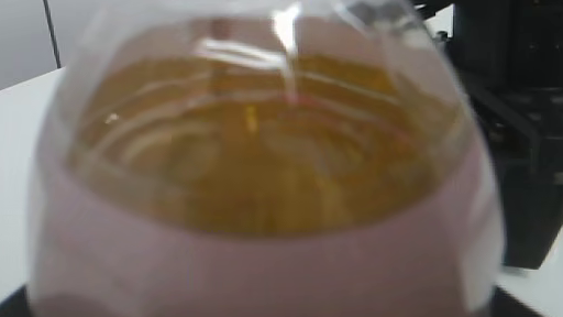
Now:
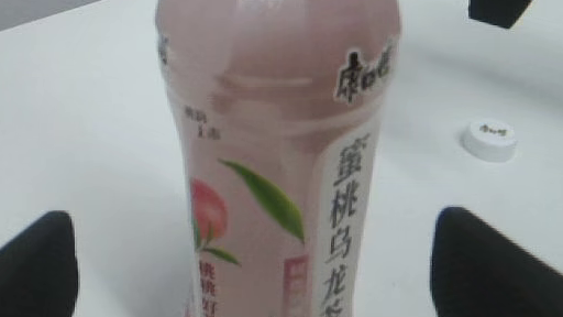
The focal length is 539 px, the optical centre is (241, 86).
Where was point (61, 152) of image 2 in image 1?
out of view
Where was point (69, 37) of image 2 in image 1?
[1, 121]
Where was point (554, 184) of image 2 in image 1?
out of view
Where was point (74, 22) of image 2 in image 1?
[8, 100]
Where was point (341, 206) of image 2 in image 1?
out of view
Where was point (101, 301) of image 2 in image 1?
out of view
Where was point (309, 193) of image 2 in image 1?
out of view
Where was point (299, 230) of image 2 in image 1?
out of view
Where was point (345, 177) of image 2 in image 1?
out of view
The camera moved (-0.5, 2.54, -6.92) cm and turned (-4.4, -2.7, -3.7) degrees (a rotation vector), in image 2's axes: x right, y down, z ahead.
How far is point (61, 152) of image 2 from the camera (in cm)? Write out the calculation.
Same point in image 1: out of view, so can't triangulate
Depth ~ 33.0 cm
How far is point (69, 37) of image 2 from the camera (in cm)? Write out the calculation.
Same point in image 1: (1, 121)
Lens distortion: small
Without the rotation = (1, 121) rotated by (4.4, 2.7, 3.7) degrees = (31, 65)
Parallax in x = 31 - 69 = -38 px
Pixels from centre = 31 - 241 = -210 px
Depth = (focal length * move right - pixels from centre * move ahead) / parallax = (539 * (-0.5) - (-210) * (-6.92)) / (-38) = (-269.5 - 1453.2) / (-38) = -1722.7 / (-38) = 45.3 cm
